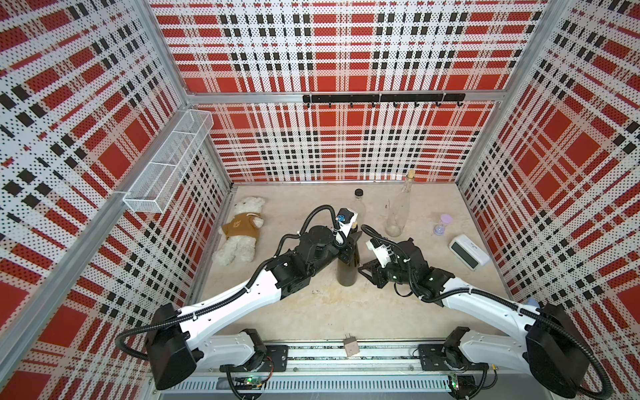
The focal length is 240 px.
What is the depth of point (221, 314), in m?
0.438
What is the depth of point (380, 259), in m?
0.725
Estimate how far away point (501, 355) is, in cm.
52.6
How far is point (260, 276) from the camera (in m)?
0.510
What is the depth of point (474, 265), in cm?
90.3
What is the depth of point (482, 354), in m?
0.579
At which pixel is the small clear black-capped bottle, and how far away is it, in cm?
(358, 192), 84.3 cm
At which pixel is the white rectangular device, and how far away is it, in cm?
(460, 246), 93.1 cm
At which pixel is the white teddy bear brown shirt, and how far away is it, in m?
(240, 232), 0.981 m
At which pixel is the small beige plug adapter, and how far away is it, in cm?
(351, 347), 75.0 cm
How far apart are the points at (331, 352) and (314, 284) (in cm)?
22.9
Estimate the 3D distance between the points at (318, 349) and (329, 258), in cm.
37.1
